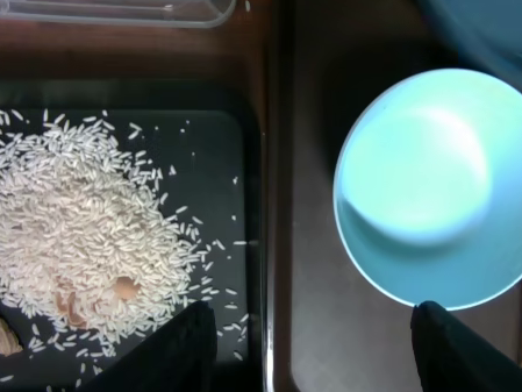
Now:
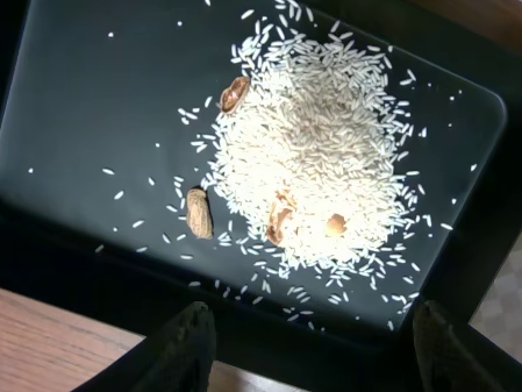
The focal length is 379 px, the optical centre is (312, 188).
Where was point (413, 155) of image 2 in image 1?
[173, 193]
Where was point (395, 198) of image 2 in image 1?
[177, 238]
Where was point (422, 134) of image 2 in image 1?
[172, 172]
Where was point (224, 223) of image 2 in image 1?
[29, 330]
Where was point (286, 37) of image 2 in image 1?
[6, 142]
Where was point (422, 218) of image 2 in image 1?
[212, 245]
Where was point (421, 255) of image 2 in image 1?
[230, 278]
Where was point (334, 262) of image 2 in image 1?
[151, 320]
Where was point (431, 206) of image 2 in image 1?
[215, 231]
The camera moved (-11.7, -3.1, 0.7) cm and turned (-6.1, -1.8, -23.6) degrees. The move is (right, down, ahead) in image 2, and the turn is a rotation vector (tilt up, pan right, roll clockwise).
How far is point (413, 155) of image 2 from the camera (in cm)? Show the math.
In image 1: (173, 193)
Lens distortion: small
Without the rotation = (173, 193) rotated by (6.1, 1.8, 23.6) degrees = (202, 100)
Parallax in x = 202 - 413 = -211 px
Pixels from centre = 202 - 312 = -110 px
Depth = (focal length * move right - pixels from centre * move ahead) / parallax = (379 * (-11.7) - (-110) * 0.7) / (-211) = (-4434.3 - (-77)) / (-211) = -4357.3 / (-211) = 20.7 cm
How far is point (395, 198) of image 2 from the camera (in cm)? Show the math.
In image 1: (177, 238)
Lens distortion: small
Without the rotation = (177, 238) rotated by (6.1, 1.8, 23.6) degrees = (190, 143)
Parallax in x = 190 - 395 = -205 px
Pixels from centre = 190 - 312 = -122 px
Depth = (focal length * move right - pixels from centre * move ahead) / parallax = (379 * (-11.7) - (-122) * 0.7) / (-205) = (-4434.3 - (-85.4)) / (-205) = -4348.9 / (-205) = 21.2 cm
